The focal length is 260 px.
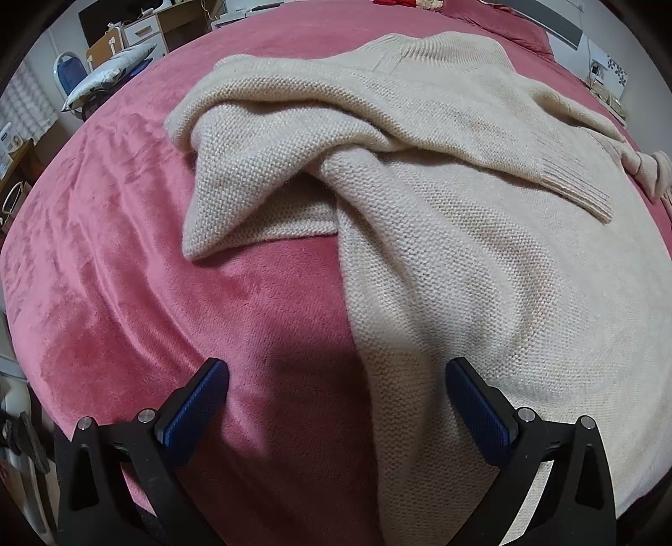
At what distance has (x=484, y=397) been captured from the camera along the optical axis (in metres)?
0.07

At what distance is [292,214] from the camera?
0.396ft

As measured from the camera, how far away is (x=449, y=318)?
106mm

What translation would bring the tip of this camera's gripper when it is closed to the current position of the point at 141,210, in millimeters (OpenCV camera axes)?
(-136, -86, 7)

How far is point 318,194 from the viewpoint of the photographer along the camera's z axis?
123 millimetres

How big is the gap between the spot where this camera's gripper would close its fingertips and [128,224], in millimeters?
166

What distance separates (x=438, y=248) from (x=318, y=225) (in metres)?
0.06

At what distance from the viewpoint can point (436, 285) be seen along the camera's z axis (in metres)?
0.10

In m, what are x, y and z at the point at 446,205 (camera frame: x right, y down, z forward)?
(0.058, -0.040, 0.120)

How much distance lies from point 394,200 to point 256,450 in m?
0.13

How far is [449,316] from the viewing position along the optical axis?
0.11 metres

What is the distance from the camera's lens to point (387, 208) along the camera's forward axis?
103mm

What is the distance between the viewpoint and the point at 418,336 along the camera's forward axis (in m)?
0.11

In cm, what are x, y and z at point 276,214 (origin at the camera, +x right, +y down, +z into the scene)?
(-2.8, -3.3, 11.9)

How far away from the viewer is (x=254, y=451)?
3.69 inches

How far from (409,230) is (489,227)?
52 millimetres

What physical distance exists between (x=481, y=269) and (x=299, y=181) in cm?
9.8

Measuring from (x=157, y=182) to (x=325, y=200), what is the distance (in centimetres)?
13.5

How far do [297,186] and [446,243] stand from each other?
77 millimetres

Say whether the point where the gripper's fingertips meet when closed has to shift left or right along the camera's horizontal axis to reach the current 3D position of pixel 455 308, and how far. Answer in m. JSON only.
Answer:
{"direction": "right", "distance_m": 0.054}

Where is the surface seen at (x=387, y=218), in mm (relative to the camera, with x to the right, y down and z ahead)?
(22, -27, 103)
